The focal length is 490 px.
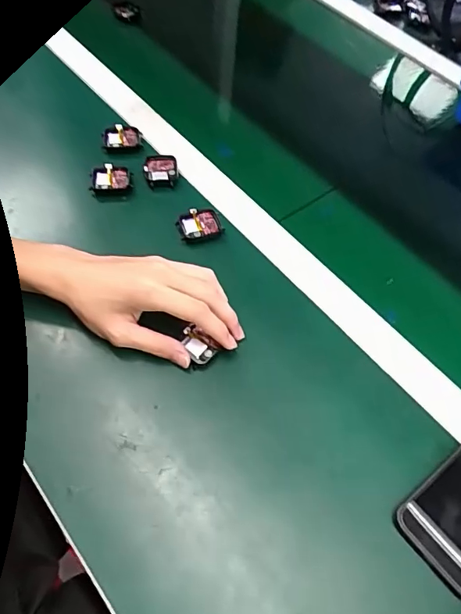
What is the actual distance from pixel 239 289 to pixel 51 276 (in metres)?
0.18

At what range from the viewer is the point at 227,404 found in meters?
0.45

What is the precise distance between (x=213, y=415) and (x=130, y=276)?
143mm

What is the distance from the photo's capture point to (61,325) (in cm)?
46.7

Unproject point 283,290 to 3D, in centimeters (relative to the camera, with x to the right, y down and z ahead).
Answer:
(5.3, -1.7, 49.7)

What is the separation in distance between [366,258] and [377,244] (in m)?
0.02

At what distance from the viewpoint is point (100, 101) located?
0.66m

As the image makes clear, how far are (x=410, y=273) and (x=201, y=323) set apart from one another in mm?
236

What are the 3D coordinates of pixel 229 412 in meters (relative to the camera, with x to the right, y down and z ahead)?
(-0.001, 0.096, 0.443)

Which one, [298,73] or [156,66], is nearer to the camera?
[156,66]

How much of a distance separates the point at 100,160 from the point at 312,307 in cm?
30.8

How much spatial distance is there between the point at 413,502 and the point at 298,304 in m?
0.20

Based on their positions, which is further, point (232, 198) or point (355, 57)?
point (355, 57)

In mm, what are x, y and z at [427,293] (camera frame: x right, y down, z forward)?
(203, -14, 508)

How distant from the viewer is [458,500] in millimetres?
397

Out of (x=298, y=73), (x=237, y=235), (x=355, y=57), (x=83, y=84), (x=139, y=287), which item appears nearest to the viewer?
(x=139, y=287)

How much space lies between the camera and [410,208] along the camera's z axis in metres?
1.48

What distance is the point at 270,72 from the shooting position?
1060mm

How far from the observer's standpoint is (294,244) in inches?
21.67

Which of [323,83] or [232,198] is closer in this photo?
[232,198]

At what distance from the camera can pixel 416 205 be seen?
4.768 ft

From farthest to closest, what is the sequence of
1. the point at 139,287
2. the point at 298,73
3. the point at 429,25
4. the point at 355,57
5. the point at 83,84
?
the point at 298,73 → the point at 355,57 → the point at 429,25 → the point at 83,84 → the point at 139,287

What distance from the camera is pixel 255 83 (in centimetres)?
114.5
